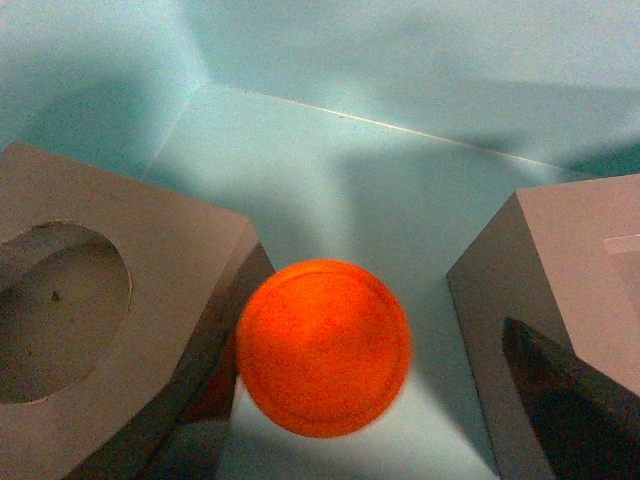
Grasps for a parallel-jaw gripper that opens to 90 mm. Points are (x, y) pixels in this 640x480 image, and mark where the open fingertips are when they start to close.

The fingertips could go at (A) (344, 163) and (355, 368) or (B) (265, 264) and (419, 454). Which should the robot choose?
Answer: B

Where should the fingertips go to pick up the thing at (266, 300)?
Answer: [[225, 379], [428, 340]]

